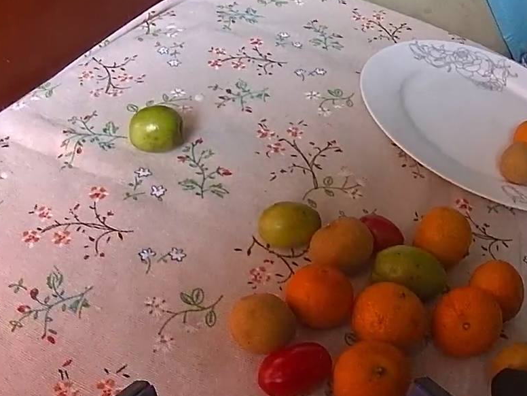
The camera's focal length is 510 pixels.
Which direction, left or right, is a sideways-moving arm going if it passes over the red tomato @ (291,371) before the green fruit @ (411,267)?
Right
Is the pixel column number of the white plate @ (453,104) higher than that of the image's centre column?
Yes
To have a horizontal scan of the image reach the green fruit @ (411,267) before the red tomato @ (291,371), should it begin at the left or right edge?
Right
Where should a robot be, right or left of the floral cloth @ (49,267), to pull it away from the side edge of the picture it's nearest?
Right
